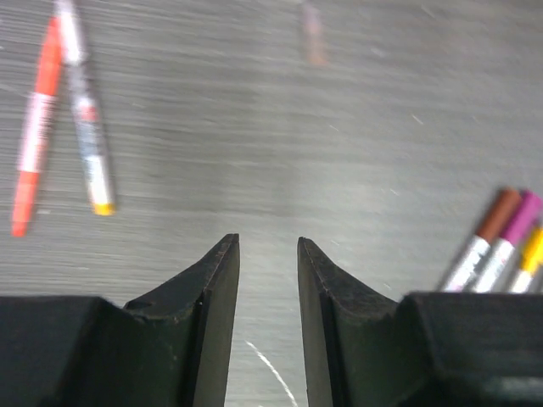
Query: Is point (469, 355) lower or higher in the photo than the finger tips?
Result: lower
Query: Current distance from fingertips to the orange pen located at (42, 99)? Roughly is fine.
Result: 165 millimetres
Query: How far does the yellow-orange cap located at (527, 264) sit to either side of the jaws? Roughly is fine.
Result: 201 millimetres to the right
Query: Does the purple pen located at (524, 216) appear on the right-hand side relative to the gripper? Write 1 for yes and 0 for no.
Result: 1
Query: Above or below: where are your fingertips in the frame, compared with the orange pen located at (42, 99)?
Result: below
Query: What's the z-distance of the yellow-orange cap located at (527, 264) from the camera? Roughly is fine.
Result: 256 millimetres
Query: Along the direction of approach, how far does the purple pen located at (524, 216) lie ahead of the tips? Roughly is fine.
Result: 68 millimetres
